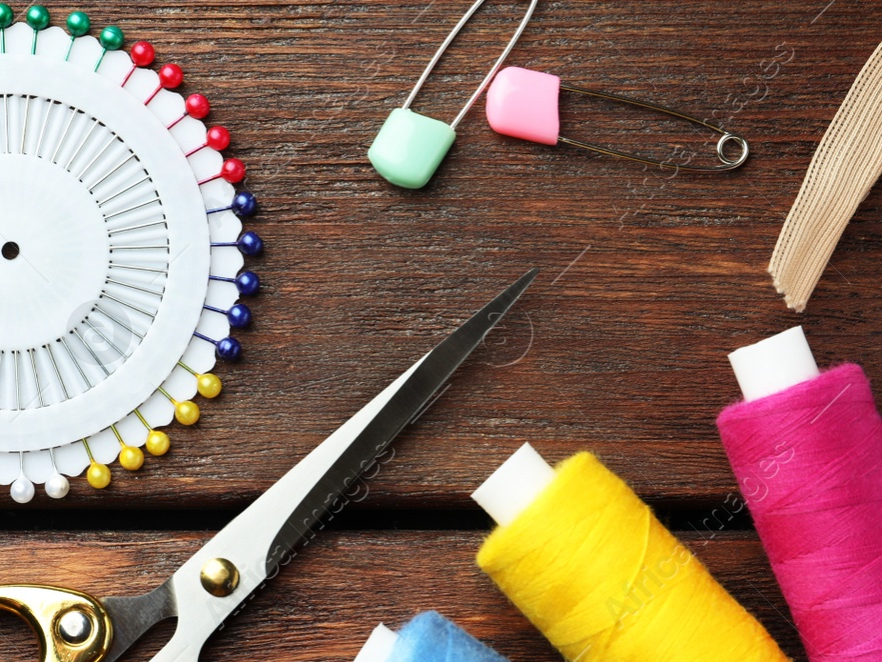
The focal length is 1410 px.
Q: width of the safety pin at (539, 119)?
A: 1.1 cm
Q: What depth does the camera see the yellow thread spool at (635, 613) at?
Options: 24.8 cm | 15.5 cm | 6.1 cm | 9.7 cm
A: 24.8 cm
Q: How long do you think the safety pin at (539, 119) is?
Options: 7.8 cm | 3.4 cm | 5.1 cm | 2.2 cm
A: 5.1 cm
